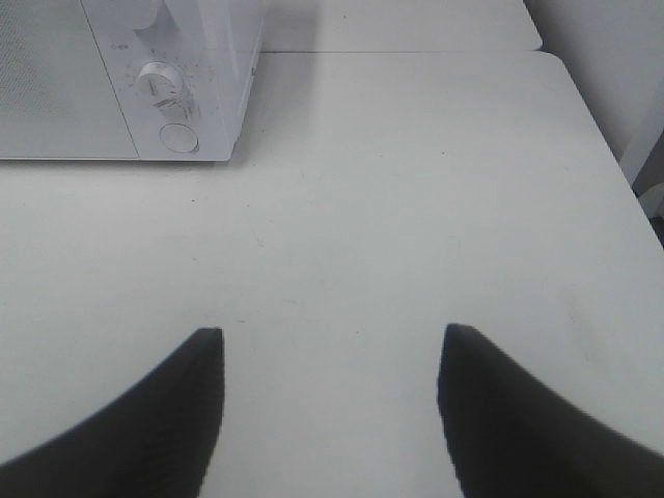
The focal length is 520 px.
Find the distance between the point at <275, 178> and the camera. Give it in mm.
532
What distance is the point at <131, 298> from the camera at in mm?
433
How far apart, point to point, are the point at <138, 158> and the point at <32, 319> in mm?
187
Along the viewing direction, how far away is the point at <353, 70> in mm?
674
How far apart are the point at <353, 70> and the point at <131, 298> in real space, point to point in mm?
407
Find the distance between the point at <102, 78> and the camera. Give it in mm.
462
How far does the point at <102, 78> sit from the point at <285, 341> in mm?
283
